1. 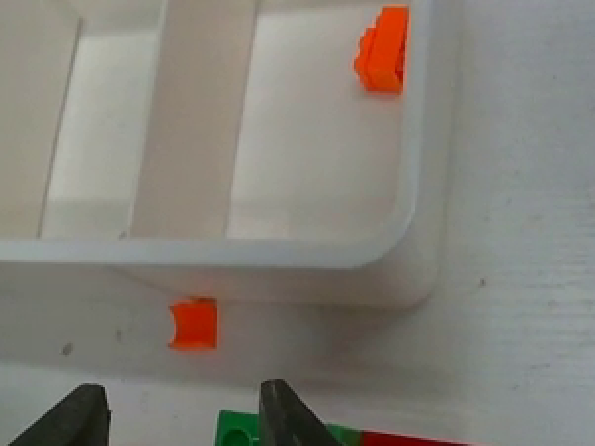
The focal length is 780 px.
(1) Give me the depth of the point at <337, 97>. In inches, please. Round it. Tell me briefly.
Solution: Depth: 11 inches.
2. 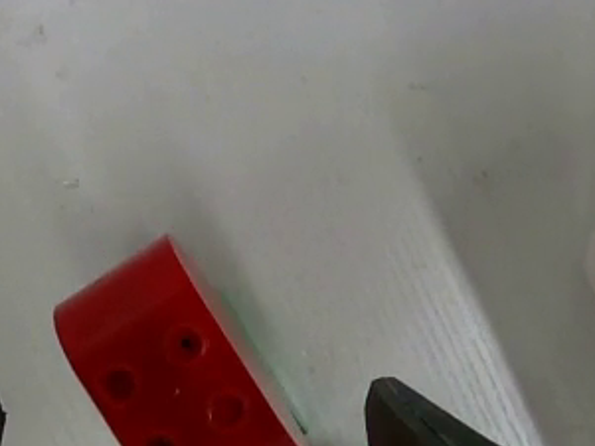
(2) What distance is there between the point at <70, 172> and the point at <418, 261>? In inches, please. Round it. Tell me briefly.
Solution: They're about 4 inches apart.
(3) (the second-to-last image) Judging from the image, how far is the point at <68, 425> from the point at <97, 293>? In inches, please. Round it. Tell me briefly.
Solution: They're about 7 inches apart.
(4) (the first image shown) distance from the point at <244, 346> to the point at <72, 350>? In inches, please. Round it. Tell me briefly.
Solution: Best guess: 3 inches.
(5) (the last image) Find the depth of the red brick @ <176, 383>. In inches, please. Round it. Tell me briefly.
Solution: The camera is 6 inches from the red brick @ <176, 383>.
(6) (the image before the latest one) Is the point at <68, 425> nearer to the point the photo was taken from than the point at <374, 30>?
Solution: yes
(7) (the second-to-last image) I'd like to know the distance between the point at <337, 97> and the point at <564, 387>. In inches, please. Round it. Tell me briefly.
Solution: Around 5 inches.
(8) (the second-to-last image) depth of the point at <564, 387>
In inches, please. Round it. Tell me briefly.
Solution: The depth is 9 inches.
